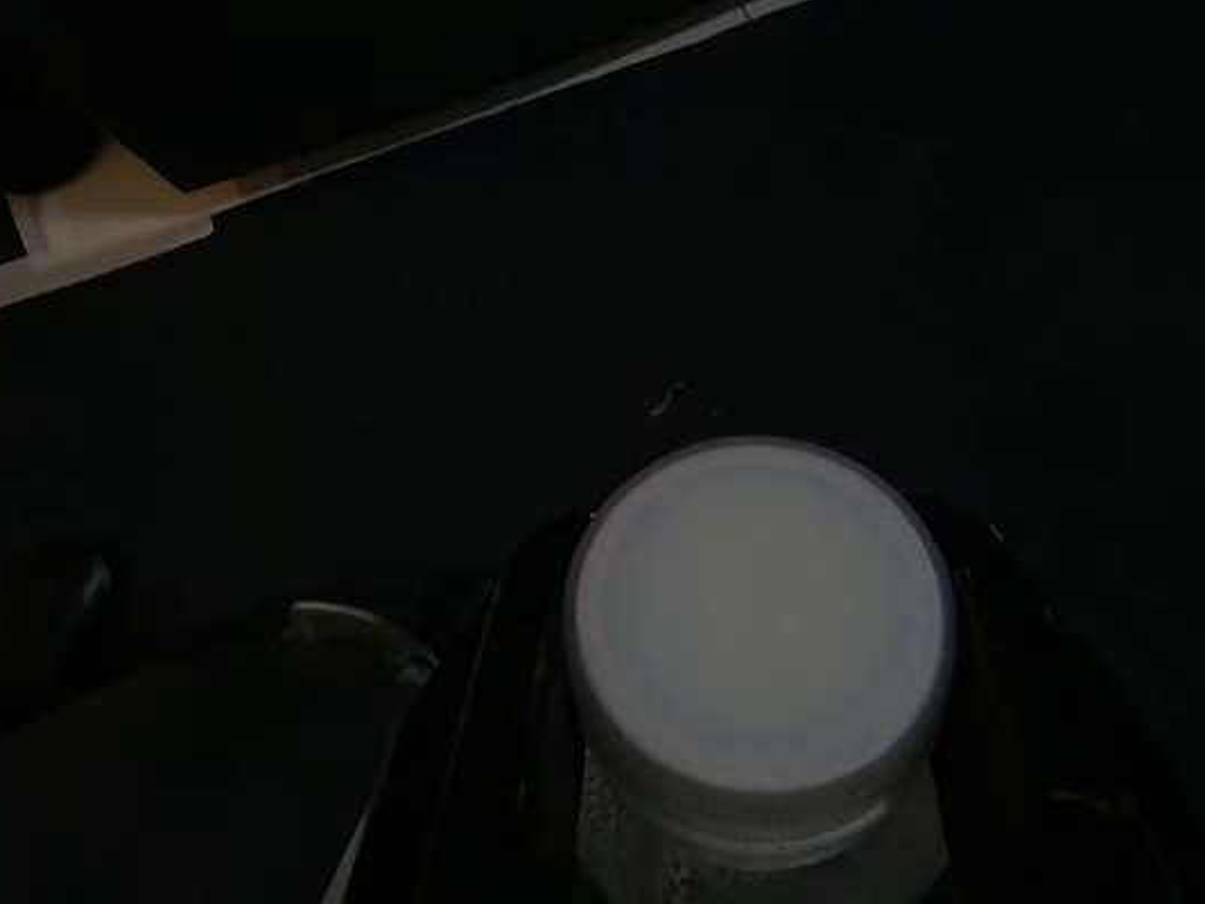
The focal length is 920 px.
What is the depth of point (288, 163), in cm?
67.9
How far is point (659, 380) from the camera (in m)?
0.660
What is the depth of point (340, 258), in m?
0.666
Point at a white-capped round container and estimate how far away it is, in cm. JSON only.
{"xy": [760, 604], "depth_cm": 7.6}
